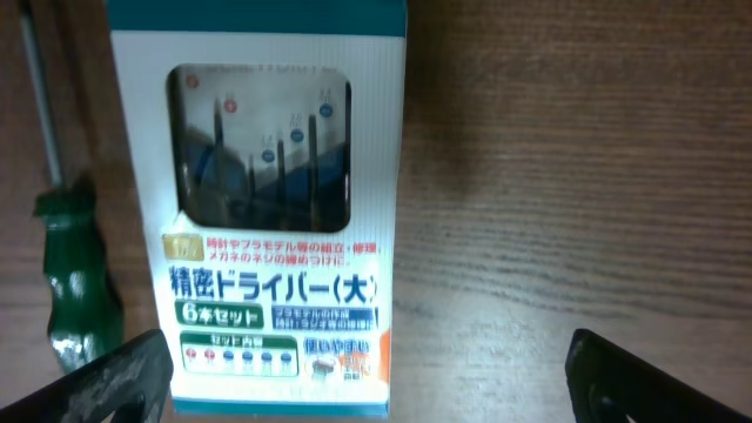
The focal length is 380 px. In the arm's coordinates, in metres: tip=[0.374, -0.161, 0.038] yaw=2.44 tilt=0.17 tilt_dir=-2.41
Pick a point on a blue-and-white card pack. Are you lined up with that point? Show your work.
Blue-and-white card pack: pixel (276, 212)
Where the gripper would land: (370, 303)
Gap right in the image ~ -0.027 m
Gap up in the image ~ 0.030 m
Image right, in the arm's axes = (cos(yaw), sin(yaw)) = (cos(2.44), sin(2.44)) = (-0.764, 0.645)
Image up, in the arm's axes = (-sin(yaw), cos(yaw)) = (-0.645, -0.764)
Move = gap right * image right + gap up * image up = -0.027 * (-0.764, 0.645) + 0.030 * (-0.645, -0.764) = (0.001, -0.040) m
Goal = tip + move = (0.374, -0.161) + (0.001, -0.040) = (0.375, -0.201) m
Length of the move = sqrt(0.001**2 + (-0.040)**2) = 0.040 m
Lined up (within 0.02 m)? 0.040 >= 0.02, so no
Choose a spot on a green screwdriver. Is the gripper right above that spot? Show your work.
Green screwdriver: pixel (71, 270)
Where the gripper would land: (370, 303)
Gap right in the image ~ -0.099 m
Gap up in the image ~ 0.007 m
Image right, in the arm's axes = (cos(yaw), sin(yaw)) = (cos(2.44), sin(2.44)) = (-0.764, 0.645)
Image up, in the arm's axes = (-sin(yaw), cos(yaw)) = (-0.645, -0.764)
Move = gap right * image right + gap up * image up = -0.099 * (-0.764, 0.645) + 0.007 * (-0.645, -0.764) = (0.071, -0.069) m
Goal = tip + move = (0.374, -0.161) + (0.071, -0.069) = (0.445, -0.230) m
Length of the move = sqrt(0.071**2 + (-0.069)**2) = 0.099 m
Lined up (within 0.02 m)? 0.099 >= 0.02, so no
